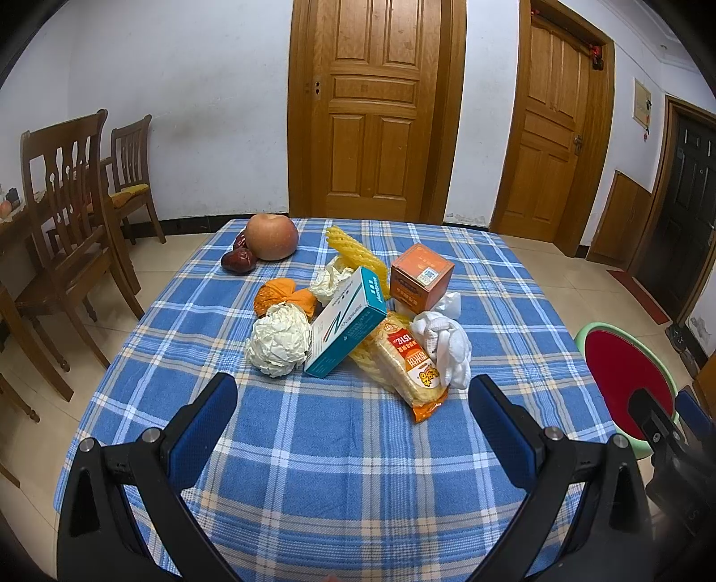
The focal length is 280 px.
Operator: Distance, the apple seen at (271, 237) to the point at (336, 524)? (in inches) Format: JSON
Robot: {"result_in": 12.7}
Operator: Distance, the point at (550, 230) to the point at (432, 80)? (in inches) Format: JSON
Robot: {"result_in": 61.1}
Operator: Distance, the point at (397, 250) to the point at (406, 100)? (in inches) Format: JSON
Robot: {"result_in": 59.6}
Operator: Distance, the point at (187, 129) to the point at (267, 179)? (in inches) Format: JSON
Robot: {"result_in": 25.4}
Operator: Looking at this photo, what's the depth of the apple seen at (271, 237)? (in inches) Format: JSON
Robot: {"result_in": 13.5}
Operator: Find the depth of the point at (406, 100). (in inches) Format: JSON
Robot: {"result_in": 53.8}
